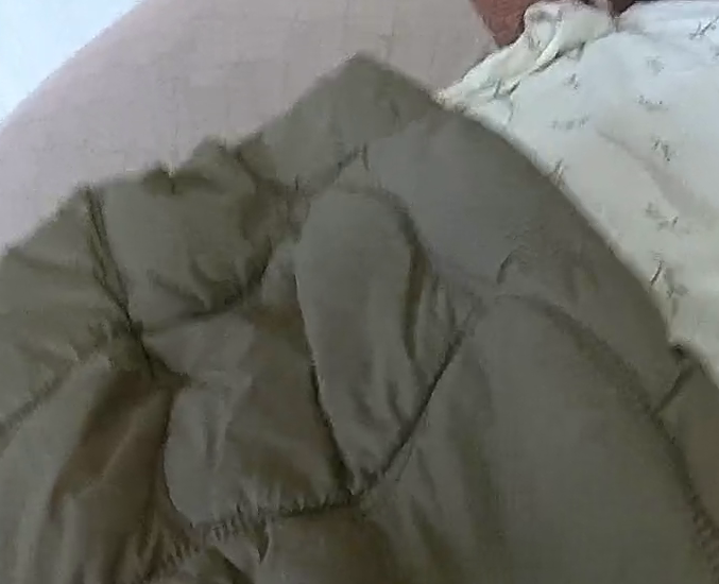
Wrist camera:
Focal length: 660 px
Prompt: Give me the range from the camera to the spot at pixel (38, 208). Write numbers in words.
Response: forty-five centimetres

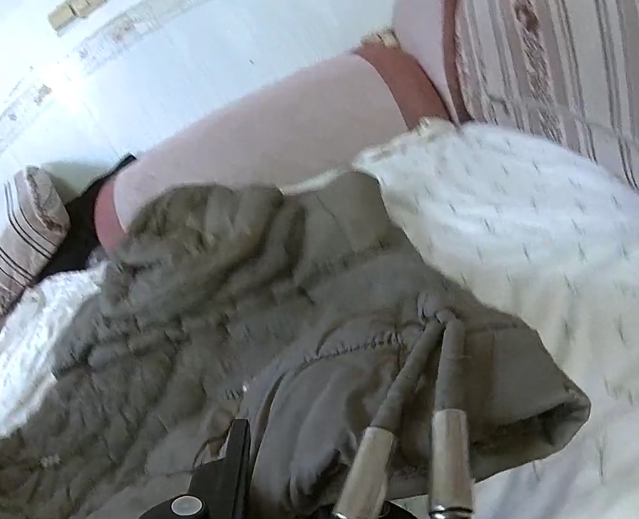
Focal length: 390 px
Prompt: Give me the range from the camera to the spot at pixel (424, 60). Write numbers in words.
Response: seventy-five centimetres

